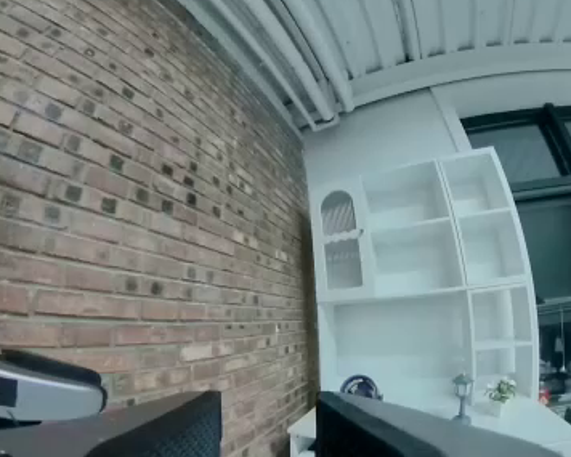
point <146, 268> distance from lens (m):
0.549
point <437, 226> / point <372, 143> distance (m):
0.848
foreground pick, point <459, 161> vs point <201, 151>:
point <201, 151>
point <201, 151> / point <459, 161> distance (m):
1.174
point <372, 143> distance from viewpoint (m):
1.706
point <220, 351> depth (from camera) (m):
0.694
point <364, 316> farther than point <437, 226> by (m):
0.237
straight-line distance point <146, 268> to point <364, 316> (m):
1.220
